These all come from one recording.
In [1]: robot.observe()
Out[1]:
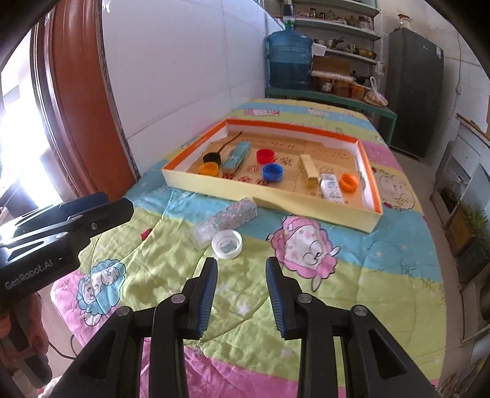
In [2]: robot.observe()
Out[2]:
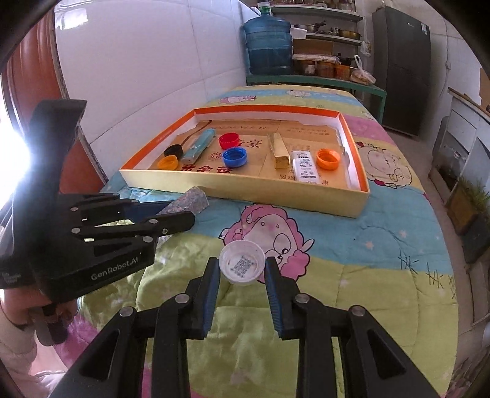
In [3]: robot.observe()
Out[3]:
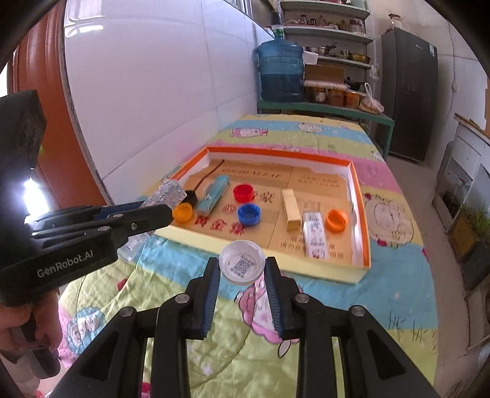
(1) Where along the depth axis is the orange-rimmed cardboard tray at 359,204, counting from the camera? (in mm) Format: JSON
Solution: {"value_mm": 221}
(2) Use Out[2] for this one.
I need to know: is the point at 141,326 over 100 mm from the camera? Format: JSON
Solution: {"value": false}
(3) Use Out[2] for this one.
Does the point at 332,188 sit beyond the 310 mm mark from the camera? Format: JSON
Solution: {"value": false}
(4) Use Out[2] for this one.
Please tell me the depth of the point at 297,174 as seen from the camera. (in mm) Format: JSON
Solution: {"value_mm": 189}
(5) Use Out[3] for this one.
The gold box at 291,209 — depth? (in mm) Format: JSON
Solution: {"value_mm": 235}
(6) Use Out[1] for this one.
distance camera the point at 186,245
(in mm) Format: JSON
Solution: {"value_mm": 199}
